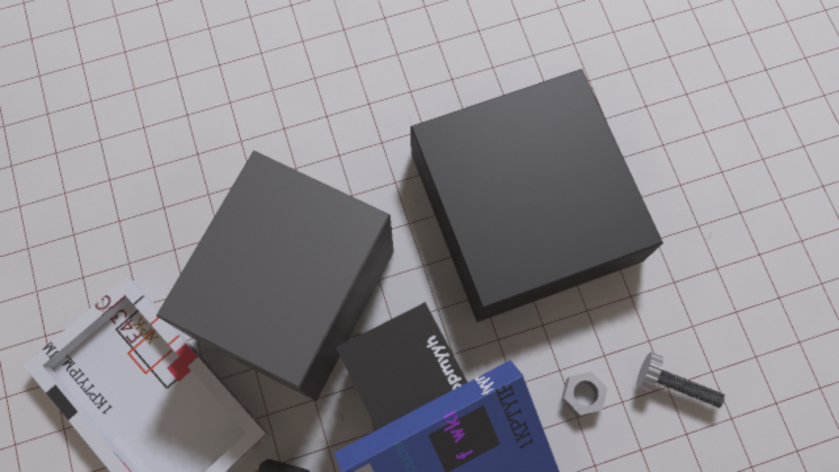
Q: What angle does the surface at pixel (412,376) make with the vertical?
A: 90°
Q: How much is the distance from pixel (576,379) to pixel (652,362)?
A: 0.038 m
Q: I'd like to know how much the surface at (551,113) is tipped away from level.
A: 0°
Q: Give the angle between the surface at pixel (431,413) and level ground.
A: 48°
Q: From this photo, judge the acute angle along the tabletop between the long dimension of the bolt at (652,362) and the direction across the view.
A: 22°
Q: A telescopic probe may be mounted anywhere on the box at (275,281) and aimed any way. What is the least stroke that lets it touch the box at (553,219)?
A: 0.027 m
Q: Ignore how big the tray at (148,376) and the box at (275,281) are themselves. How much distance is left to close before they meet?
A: 0.003 m
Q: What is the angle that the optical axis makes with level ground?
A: 74°
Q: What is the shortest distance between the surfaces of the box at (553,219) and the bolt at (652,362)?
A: 0.045 m
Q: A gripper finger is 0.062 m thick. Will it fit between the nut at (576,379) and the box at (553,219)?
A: no
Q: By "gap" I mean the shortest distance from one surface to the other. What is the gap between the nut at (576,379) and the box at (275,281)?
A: 0.108 m
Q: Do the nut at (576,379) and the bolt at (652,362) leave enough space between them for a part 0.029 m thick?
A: no
